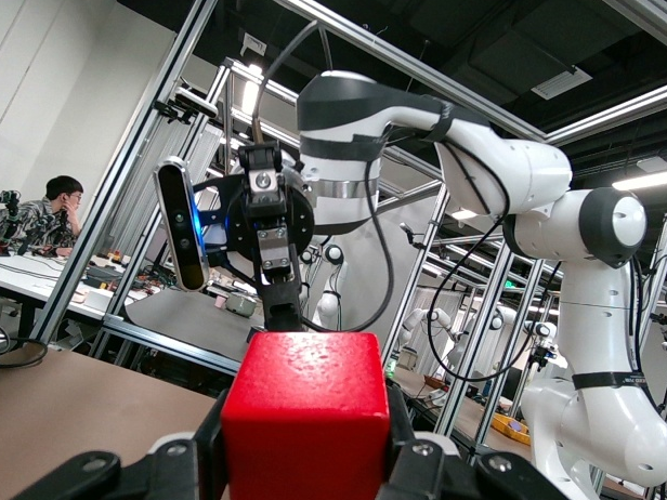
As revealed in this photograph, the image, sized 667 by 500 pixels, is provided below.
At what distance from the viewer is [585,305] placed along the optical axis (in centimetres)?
67.0

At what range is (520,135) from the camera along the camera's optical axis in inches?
54.86

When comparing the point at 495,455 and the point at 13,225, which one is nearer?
the point at 495,455

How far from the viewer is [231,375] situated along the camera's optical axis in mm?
1711

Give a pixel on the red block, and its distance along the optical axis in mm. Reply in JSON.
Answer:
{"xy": [305, 421], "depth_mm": 132}

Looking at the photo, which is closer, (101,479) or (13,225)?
(101,479)

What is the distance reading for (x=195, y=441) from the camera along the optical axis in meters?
0.120

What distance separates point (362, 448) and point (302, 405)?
0.91 inches

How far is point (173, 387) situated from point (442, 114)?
0.994m

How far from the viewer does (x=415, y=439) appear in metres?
0.119

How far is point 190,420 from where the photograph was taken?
0.962m

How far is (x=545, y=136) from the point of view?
138.0 cm

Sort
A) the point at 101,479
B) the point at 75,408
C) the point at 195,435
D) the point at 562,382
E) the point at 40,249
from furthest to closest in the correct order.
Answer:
the point at 40,249 → the point at 75,408 → the point at 562,382 → the point at 195,435 → the point at 101,479

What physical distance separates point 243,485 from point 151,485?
4.8 centimetres

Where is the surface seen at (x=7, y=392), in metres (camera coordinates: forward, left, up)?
(0.764, 0.596, -0.260)

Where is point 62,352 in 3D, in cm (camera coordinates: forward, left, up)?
(105.6, 68.6, -25.9)

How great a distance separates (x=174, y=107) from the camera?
1.153 metres

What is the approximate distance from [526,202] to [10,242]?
2396 millimetres
